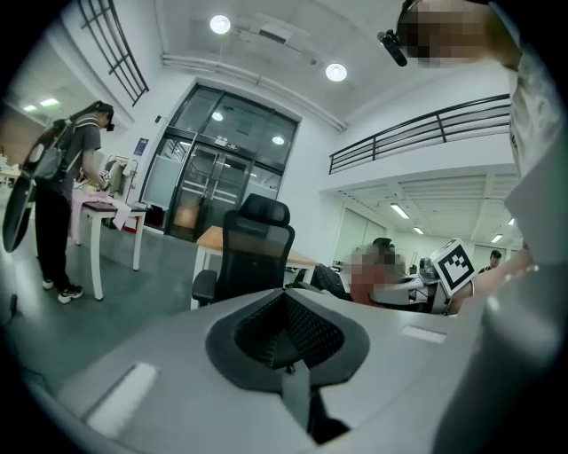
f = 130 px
the spot at pixel (406, 212) z distance from camera (feet) = 10.5
the spot at pixel (347, 140) distance from the spot at pixel (332, 160) (feet) = 2.5
depth reading for the spot at pixel (269, 110) (feet) = 11.4
